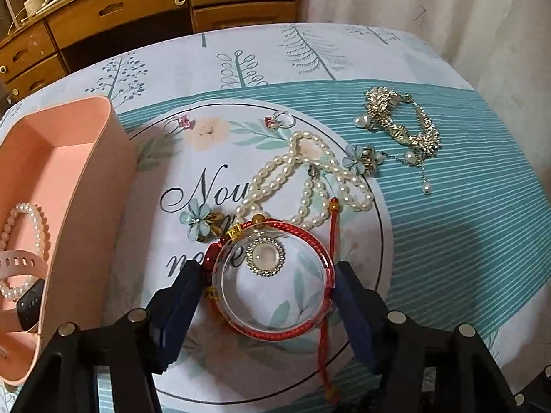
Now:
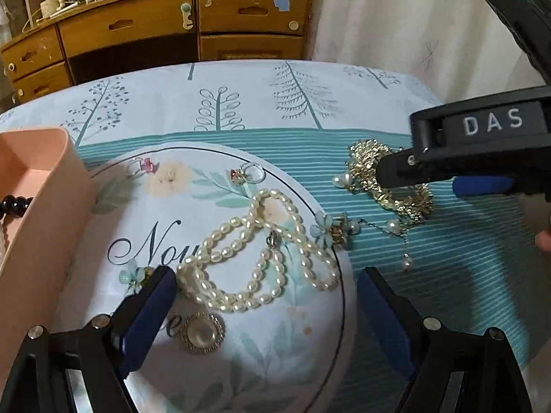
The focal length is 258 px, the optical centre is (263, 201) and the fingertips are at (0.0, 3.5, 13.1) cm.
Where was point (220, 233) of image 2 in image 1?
[266, 171]
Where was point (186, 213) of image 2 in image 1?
[231, 158]
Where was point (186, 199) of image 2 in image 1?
[228, 146]
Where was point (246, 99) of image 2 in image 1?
[262, 59]
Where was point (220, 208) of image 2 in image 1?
[261, 150]
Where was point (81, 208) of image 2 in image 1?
[126, 168]
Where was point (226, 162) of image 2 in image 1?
[258, 112]
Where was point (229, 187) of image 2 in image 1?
[266, 132]
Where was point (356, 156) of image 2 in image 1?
[371, 100]
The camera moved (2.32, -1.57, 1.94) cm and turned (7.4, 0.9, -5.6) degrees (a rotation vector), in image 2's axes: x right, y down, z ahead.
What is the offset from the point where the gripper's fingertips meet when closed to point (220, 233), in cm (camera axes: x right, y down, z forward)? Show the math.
Match in image 1: (266, 171)
Lens distortion: small
Corrected for the turn = (266, 171) rotated by (-7.4, -0.9, 5.6) degrees = (263, 205)
Parallax in x = 263 - 220 = 43 px
Pixels from centre = 263 - 263 = 0 px
Depth = (focal length * move right - pixels from centre * move ahead) / parallax = (258 * 2.32 - 0 * 1.94) / 43 = (598.56 - 0) / 43 = 598.56 / 43 = 13.9 cm
Right of the camera = (x - centre x) * depth / focal length = (220 - 263) * 13.9 / 258 = -2.3 cm
Down from the camera = (y - centre y) * depth / focal length = (233 - 201) * 13.9 / 258 = 1.7 cm
From the fingertips = (right, down, depth) - fingertips = (-2.3, 1.7, 13.9) - (0.0, 3.5, 13.1) = (-2.3, -1.8, 0.8) cm
Is that point where the fingertips would close? maybe
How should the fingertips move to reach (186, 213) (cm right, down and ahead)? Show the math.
Match in image 1: (231, 158)
Lens distortion: small
Corrected for the turn = (231, 158) rotated by (-7.4, -0.9, 5.6) degrees = (230, 189)
Parallax in x = 230 - 186 = 44 px
Pixels from centre = 230 - 263 = -33 px
Depth = (focal length * move right - pixels from centre * move ahead) / parallax = (258 * 2.32 - (-33) * 1.94) / 44 = (598.56 - (-64.02)) / 44 = 662.58 / 44 = 15.1 cm
Right of the camera: about -4.7 cm
Down from the camera: about 0.7 cm
From the fingertips = (right, down, depth) - fingertips = (-4.7, 0.7, 15.1) - (0.0, 3.5, 13.1) = (-4.7, -2.8, 2.0) cm
Is that point where the fingertips would close? no
